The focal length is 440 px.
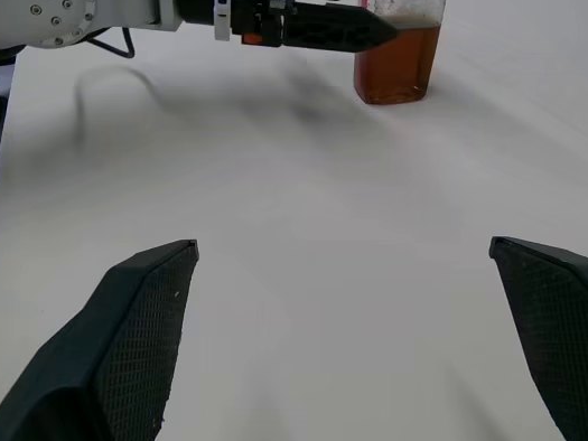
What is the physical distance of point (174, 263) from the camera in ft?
0.286

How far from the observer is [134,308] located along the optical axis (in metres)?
0.069

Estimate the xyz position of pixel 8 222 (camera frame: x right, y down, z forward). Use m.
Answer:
(-0.164, 0.001, 0.255)

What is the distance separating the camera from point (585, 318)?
2.75 inches

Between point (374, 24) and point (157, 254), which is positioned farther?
point (374, 24)

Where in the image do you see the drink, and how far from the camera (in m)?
[398,61], 0.324 m

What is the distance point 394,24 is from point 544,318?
0.276m

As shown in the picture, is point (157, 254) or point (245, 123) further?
point (245, 123)

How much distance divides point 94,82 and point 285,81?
164 mm

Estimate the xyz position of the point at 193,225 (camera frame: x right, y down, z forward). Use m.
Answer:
(-0.055, 0.003, 0.244)

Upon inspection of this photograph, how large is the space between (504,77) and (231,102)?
230mm

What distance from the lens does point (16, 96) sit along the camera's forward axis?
0.360m

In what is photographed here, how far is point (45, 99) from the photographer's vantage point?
1.171 ft

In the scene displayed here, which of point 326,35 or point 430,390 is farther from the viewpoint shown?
point 326,35

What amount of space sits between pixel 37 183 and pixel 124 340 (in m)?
0.255

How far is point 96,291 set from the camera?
0.071 m

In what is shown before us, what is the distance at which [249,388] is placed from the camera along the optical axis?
0.566 feet

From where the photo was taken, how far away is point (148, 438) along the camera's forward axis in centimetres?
7.3
